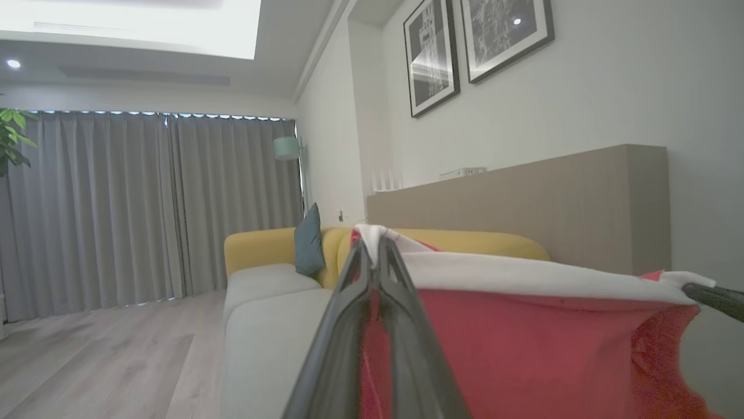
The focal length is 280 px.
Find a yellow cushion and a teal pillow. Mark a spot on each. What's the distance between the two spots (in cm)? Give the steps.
Yellow cushion: at (461, 242), depth ≈ 84.4 cm
Teal pillow: at (308, 251), depth ≈ 192.7 cm
Offset in the image plane ≈ 70.7 cm
Depth offset = 192.7 - 84.4 = 108.3 cm
Straight-line distance = √(offset in the image plane² + depth offset²) = √(70.7² + 108.3²) = 129.3 cm
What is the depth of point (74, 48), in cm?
227.8
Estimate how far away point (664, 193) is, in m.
0.75
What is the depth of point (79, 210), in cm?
279.8
